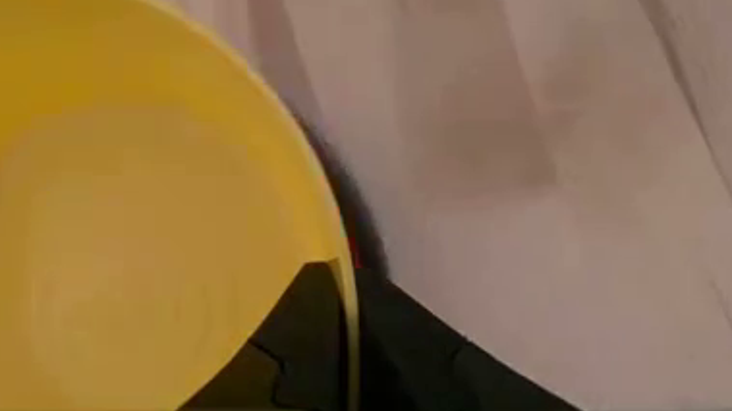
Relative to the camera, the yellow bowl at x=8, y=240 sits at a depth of 14 cm.
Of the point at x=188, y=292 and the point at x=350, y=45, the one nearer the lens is the point at x=188, y=292.
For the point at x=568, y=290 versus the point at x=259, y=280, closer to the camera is the point at x=259, y=280.
